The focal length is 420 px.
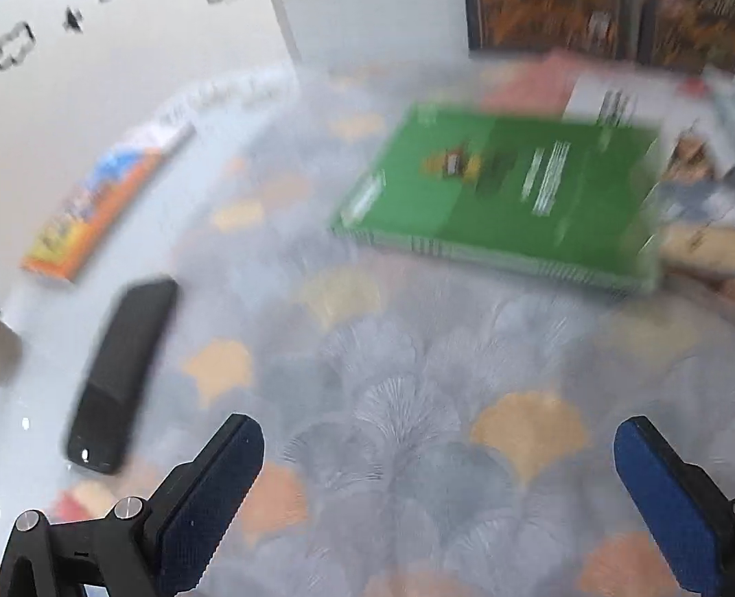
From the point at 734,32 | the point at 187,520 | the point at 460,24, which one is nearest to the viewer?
the point at 187,520

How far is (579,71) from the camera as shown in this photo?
1.235 feet

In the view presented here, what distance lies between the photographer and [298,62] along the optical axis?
1.970 ft

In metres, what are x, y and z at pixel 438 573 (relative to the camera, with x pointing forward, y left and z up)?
(0.164, -0.028, -0.128)

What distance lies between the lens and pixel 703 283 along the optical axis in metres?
0.194

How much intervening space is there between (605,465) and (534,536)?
0.163ft

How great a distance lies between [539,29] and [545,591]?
54.6 cm

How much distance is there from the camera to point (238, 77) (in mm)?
636

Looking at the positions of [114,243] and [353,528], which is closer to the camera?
[353,528]

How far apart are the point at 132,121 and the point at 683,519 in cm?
185.7

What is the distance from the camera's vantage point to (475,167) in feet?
0.973

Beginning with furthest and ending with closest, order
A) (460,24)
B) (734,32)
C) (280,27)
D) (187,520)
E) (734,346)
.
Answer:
(280,27) → (460,24) → (734,32) → (734,346) → (187,520)

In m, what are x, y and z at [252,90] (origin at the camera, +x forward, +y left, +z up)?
(0.573, 0.185, 0.311)

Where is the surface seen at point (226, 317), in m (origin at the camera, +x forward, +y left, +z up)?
(0.292, 0.102, -0.013)

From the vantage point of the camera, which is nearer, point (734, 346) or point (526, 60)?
point (734, 346)

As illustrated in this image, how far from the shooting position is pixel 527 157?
11.20 inches

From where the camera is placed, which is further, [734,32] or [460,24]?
[460,24]

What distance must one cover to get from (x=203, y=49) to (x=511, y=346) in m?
2.033

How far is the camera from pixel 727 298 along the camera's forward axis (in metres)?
0.182

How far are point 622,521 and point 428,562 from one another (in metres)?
0.094

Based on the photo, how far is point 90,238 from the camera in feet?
1.404

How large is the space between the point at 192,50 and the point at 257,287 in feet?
6.075

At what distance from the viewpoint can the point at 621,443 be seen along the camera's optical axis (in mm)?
93
